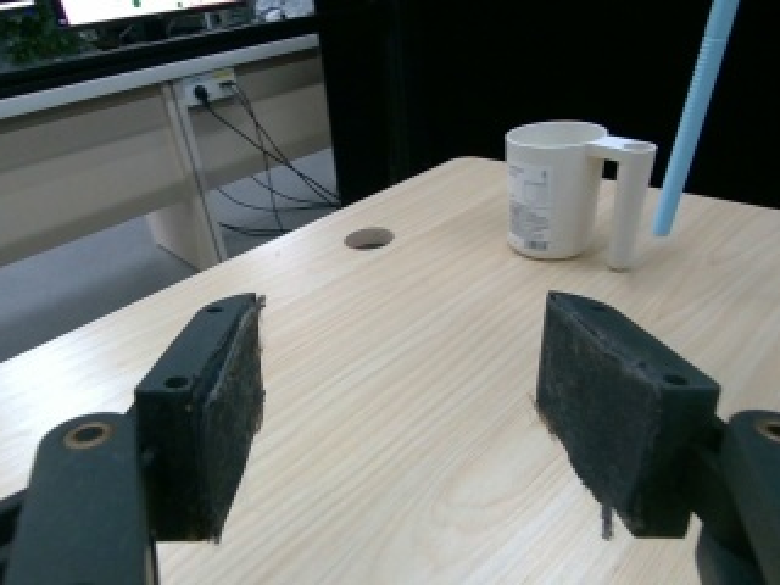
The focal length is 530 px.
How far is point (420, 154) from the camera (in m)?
1.54
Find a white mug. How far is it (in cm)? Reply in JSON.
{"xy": [559, 152], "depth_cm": 38.6}
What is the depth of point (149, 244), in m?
2.18
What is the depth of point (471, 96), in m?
1.33
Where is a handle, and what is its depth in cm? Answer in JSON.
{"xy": [632, 152], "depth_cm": 36.0}
